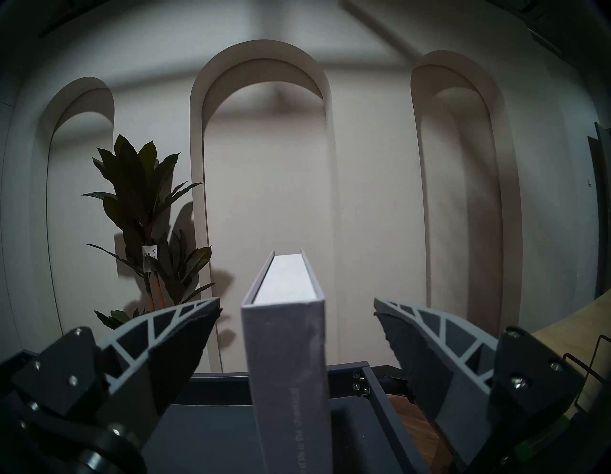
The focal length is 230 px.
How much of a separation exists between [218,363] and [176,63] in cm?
186.1

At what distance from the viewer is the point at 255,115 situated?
1418 millimetres

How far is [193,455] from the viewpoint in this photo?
22.0cm

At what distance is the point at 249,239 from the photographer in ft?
4.745

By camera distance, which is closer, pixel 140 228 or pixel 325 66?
pixel 140 228

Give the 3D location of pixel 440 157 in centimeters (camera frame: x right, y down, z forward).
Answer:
(95.5, -53.9, 149.9)

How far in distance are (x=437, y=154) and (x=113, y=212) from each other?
1.914 metres

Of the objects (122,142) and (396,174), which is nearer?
(122,142)

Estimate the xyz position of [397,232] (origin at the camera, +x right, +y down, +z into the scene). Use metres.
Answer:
(0.547, -0.019, 1.298)

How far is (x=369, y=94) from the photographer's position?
1.266m

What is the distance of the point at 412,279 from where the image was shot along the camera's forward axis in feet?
4.301

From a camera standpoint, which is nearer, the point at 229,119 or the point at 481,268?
the point at 229,119

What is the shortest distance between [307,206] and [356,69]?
33.94 inches

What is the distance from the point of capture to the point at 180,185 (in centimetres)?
112.8

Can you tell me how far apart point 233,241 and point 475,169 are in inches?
69.15

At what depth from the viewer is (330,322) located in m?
1.486

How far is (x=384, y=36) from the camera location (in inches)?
49.64

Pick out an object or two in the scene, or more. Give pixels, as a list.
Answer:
- pale grey book (287, 347)
